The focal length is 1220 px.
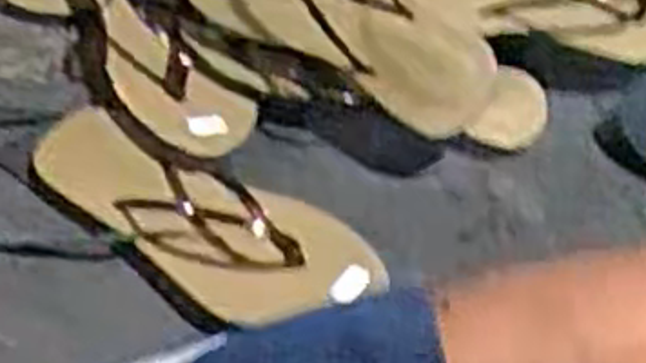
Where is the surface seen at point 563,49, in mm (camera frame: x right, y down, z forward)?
(161, -88, 806)

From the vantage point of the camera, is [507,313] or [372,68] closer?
[507,313]

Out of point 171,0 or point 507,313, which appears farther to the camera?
point 171,0

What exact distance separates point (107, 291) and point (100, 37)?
19.3 cm

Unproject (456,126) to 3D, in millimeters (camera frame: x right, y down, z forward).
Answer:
(83, -34, 757)

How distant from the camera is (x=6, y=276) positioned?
0.736m

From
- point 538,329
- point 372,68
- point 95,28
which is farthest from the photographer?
point 95,28

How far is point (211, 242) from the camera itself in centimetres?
72.6

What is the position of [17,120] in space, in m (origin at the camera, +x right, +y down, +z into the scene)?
(-0.196, -0.039, 0.801)

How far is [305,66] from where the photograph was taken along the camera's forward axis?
2.534 ft

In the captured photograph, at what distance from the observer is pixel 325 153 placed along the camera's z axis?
795mm

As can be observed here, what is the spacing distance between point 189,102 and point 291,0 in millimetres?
94

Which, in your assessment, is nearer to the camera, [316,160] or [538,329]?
[538,329]

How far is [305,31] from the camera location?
763mm

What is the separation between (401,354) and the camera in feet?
1.243

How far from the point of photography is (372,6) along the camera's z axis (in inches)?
29.83

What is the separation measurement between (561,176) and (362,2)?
0.572 ft

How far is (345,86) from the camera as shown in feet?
2.520

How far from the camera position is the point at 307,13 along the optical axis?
2.494 ft

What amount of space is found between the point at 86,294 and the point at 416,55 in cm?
24.4

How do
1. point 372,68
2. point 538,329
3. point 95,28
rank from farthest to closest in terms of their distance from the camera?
point 95,28 > point 372,68 > point 538,329

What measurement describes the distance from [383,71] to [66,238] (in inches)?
8.48

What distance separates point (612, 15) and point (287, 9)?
0.217 meters
